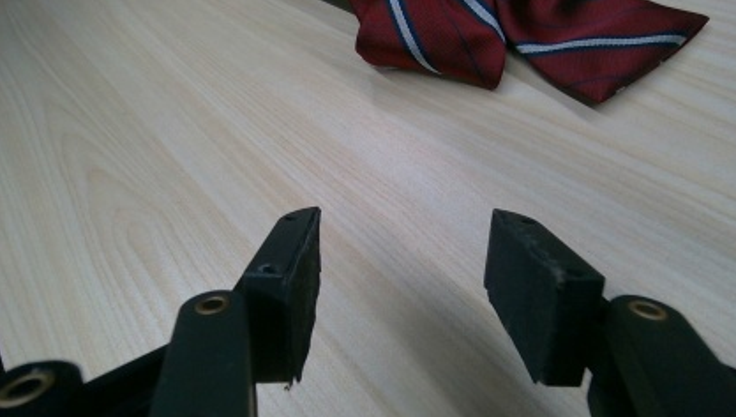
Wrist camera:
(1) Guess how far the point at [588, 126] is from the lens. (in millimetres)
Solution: 149
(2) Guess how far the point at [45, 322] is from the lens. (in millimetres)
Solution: 165
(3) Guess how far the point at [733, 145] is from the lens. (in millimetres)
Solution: 133
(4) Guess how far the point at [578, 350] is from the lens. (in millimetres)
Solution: 70
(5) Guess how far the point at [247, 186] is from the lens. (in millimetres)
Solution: 174
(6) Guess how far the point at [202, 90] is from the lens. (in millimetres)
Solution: 211
